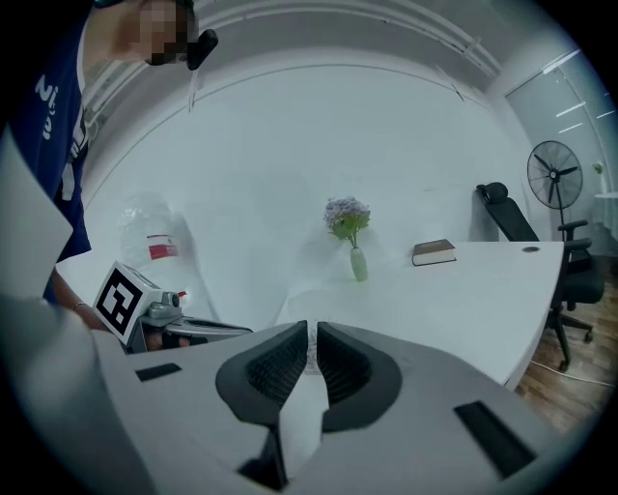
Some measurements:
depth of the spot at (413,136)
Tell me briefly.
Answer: Seen from the camera, the spot at (413,136) lies at a depth of 672 millimetres.
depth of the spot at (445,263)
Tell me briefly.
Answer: Seen from the camera, the spot at (445,263) lies at a depth of 420 millimetres.
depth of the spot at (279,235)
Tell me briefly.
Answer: Seen from the camera, the spot at (279,235) lies at a depth of 650 millimetres.
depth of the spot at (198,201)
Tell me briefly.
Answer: Seen from the camera, the spot at (198,201) lies at a depth of 632 millimetres.
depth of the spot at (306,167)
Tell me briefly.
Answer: Seen from the camera, the spot at (306,167) lies at a depth of 648 millimetres.
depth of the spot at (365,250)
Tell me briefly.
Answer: Seen from the camera, the spot at (365,250) lies at a depth of 670 millimetres.
